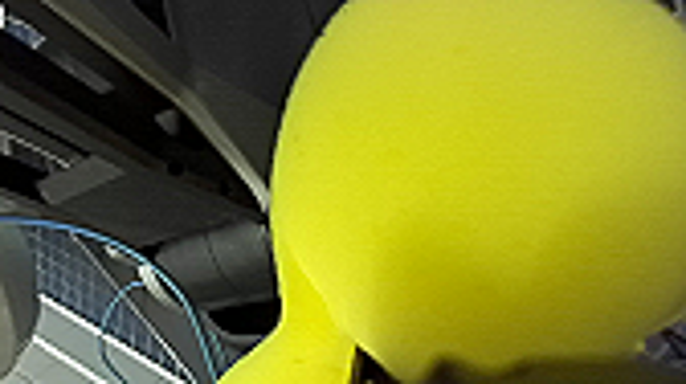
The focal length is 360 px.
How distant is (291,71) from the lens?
0.335m

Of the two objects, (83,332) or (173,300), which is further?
(83,332)

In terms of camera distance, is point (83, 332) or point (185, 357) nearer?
point (185, 357)

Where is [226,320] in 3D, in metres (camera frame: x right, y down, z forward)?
(-0.112, 0.132, 0.374)

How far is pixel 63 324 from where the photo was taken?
3.406ft

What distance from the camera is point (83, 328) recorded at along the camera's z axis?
1.042m

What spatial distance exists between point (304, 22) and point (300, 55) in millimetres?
30

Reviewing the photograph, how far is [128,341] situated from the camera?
1005mm

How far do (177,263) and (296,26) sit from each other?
0.777ft

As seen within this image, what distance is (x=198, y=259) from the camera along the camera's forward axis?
0.274m

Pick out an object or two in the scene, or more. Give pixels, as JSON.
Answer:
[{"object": "bright yellow-green sponge", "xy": [479, 173]}]

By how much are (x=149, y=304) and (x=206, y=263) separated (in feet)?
0.734

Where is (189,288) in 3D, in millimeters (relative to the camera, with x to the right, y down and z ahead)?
(-116, 75, 287)

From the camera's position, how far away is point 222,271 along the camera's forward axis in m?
0.269

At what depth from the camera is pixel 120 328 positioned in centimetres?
100.8

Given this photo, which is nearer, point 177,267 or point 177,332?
point 177,267

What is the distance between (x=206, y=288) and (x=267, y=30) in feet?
0.813

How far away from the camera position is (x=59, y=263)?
103.5 centimetres
